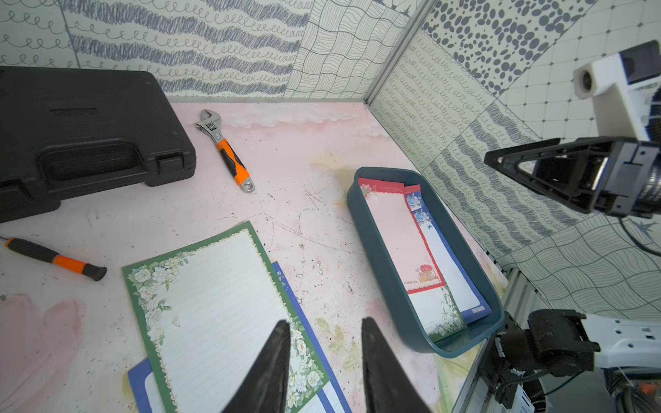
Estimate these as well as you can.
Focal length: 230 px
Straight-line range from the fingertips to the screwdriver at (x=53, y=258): 34.4 centimeters.
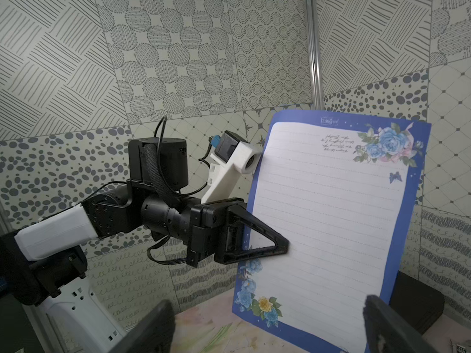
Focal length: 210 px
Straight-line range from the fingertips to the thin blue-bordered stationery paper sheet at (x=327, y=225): 15.0 centimeters.
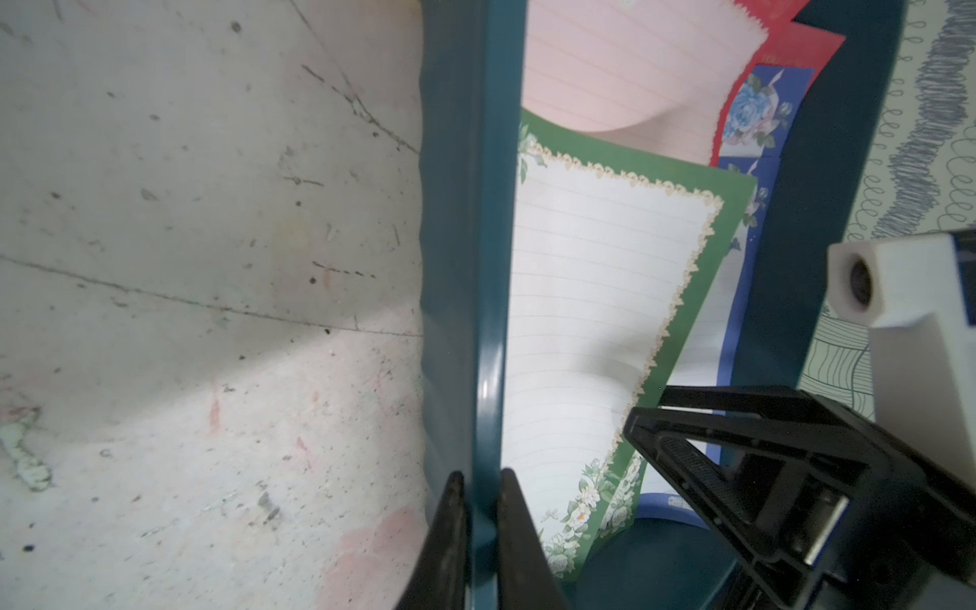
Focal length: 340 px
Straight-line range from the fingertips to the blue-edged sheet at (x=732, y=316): 21.6 centimeters.
